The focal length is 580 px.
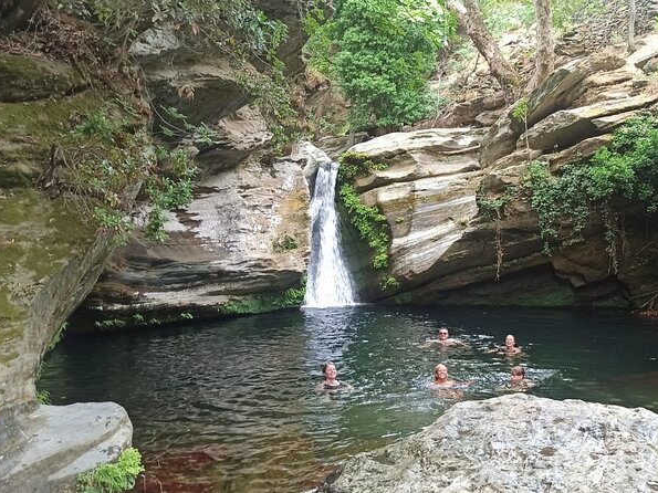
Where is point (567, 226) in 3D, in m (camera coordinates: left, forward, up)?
(-7.69, 18.42, 0.66)

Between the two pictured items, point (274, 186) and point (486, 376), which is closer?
point (486, 376)

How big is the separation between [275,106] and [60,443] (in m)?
6.24

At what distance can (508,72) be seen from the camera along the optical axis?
23.1 metres

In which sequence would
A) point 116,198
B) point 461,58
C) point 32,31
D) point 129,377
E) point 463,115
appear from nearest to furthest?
point 116,198 → point 32,31 → point 129,377 → point 463,115 → point 461,58

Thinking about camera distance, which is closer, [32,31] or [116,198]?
[116,198]

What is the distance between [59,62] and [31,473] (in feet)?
19.8

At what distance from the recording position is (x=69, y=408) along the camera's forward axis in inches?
256

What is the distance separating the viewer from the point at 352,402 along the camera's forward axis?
33.3ft

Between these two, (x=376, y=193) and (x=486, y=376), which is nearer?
(x=486, y=376)

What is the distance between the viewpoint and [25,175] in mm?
7360

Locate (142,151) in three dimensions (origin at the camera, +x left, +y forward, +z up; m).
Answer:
(2.72, 8.45, 1.38)

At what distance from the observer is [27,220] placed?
7.07 metres

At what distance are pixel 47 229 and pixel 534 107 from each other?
17.4 m

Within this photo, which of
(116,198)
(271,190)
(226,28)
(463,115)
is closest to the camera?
(116,198)

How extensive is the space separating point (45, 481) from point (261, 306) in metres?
16.1

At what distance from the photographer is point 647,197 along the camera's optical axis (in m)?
16.5

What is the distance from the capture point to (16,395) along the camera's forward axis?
19.2ft

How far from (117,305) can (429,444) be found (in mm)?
14905

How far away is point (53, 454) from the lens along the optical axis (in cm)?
545

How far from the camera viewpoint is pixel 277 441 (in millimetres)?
8313

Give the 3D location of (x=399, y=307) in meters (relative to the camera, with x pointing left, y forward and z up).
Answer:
(-2.63, 21.36, -2.28)

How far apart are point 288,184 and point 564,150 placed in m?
9.90
